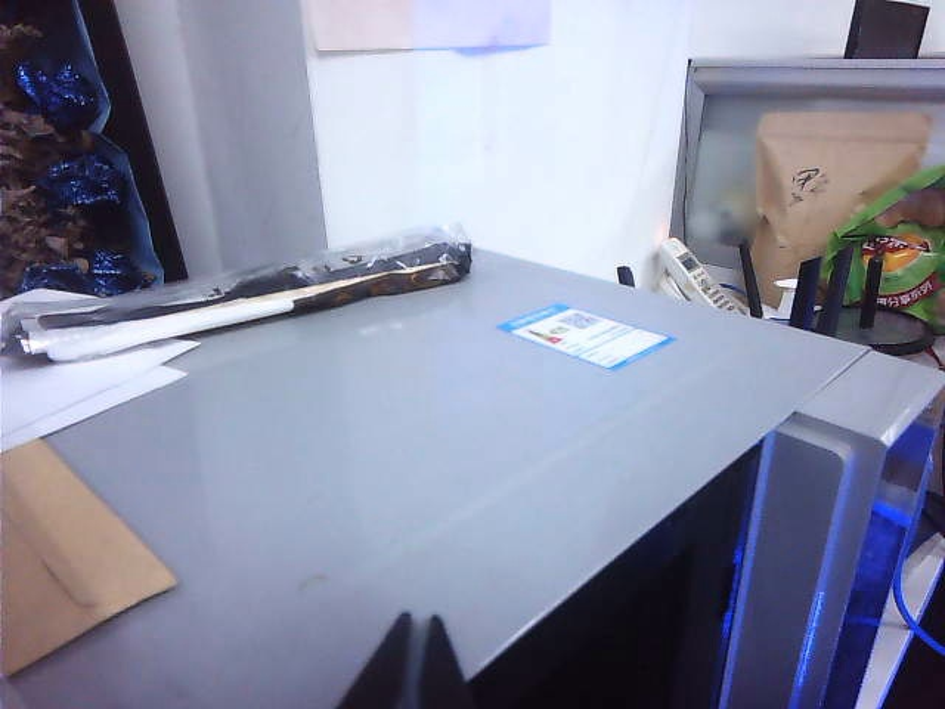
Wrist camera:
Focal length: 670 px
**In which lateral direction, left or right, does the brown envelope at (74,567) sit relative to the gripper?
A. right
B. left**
B. left

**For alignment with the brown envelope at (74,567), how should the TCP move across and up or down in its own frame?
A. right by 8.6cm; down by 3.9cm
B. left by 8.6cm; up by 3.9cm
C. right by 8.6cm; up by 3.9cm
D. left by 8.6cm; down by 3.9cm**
D. left by 8.6cm; down by 3.9cm

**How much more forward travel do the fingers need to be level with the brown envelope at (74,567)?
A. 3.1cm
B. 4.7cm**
B. 4.7cm

